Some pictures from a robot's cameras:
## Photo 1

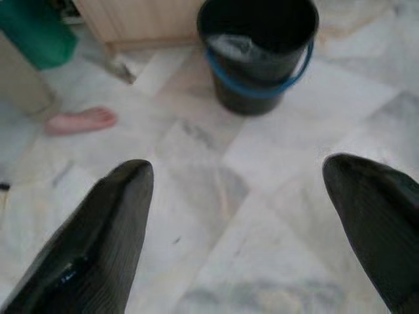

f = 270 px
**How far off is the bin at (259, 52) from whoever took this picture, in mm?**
841mm.

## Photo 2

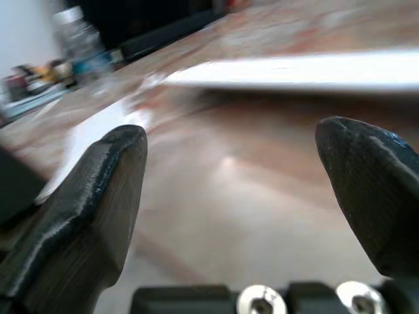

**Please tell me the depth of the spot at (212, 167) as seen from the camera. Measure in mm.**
211mm.

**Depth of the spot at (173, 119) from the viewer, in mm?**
316mm.

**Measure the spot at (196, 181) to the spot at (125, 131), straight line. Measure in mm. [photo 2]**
121mm.

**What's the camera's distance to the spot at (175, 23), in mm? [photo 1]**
835mm.

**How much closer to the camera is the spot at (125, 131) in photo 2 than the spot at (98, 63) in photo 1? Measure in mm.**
884mm.

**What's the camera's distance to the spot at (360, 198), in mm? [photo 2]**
74mm.

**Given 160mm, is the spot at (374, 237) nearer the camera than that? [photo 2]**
Yes.

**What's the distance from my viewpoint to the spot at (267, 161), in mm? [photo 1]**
776mm.

